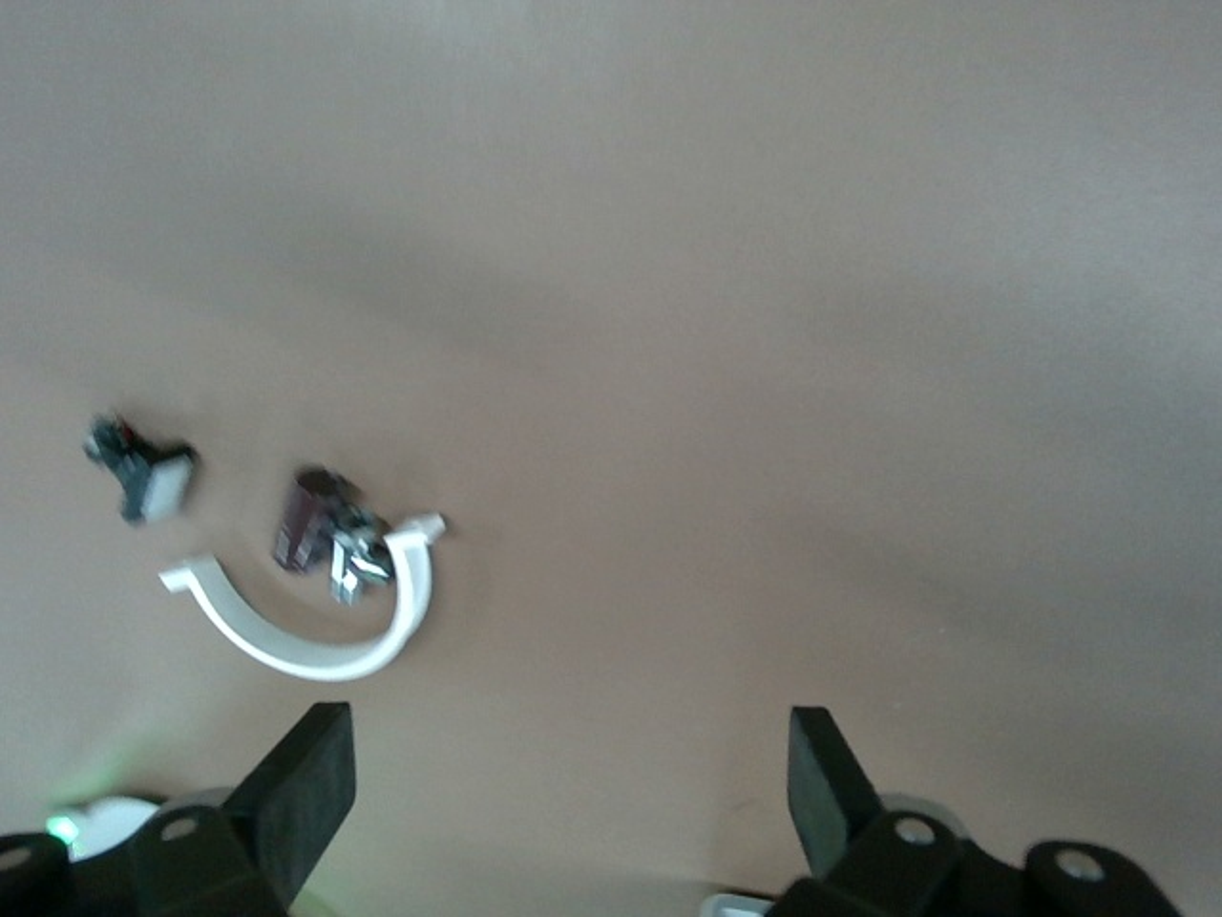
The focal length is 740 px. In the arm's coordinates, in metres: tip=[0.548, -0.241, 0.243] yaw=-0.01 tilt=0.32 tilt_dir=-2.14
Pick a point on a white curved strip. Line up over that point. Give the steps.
White curved strip: pixel (329, 663)
Going straight down, the gripper lands at: (676, 422)
Error right in the image ≈ -0.225 m
Error up in the image ≈ -0.170 m
Image right, in the arm's axes = (cos(yaw), sin(yaw)) = (cos(-0.01), sin(-0.01)) = (1.000, -0.010)
Image up, in the arm's axes = (-sin(yaw), cos(yaw)) = (0.010, 1.000)
Move = error right × image right + error up × image up = -0.225 × (1.000, -0.010) + (-0.170) × (0.010, 1.000) = (-0.227, -0.168) m
New position = tip + move = (0.548, -0.241) + (-0.227, -0.168) = (0.321, -0.409) m
Distance to move = √((-0.227)² + (-0.168)²) = 0.282 m
Lined up already (within 0.02 m)? 0.282 ≥ 0.02, so no
